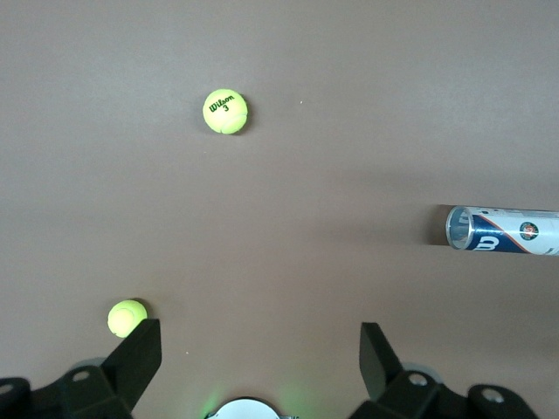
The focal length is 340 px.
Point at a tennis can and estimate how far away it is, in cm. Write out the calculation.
Location: (502, 230)
Edges: (501, 251), (503, 209)
Span in pixels = sqrt((503 - 501)**2 + (251 - 209)**2) = 42 px
Physical span ~ 7.0 cm
Depth = focal length * physical span / span in pixels = 340 * 7.0 / 42 = 56.7 cm
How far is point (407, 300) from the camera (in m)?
0.65
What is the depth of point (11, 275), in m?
0.65
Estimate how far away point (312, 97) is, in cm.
56.0
